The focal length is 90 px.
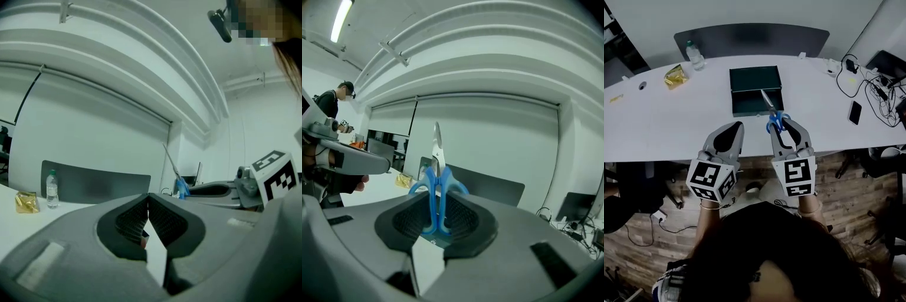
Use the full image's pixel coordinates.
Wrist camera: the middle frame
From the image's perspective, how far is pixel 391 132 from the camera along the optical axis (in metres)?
1.32

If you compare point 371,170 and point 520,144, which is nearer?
point 371,170

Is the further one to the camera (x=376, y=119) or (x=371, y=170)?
(x=376, y=119)

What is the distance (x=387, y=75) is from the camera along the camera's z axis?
963 mm

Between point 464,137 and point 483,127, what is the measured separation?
219mm

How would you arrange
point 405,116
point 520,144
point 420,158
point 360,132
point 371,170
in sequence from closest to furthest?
point 371,170 → point 520,144 → point 420,158 → point 405,116 → point 360,132

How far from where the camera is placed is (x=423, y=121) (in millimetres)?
1105

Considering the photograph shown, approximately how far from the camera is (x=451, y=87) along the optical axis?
887 millimetres

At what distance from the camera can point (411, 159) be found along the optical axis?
1145 millimetres

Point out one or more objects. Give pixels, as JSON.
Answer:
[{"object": "blue handles", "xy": [436, 190]}]

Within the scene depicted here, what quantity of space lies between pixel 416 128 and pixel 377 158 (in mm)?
1153

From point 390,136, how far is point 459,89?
1592 mm

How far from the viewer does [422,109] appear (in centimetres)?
112.4

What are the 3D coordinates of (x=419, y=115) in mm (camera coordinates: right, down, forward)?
(-459, -505, 1135)

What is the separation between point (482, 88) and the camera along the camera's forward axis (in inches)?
31.85

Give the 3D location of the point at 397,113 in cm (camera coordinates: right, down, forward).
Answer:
(-96.5, -66.6, 130.1)

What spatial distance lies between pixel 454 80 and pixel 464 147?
27.63 inches

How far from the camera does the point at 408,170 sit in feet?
3.80
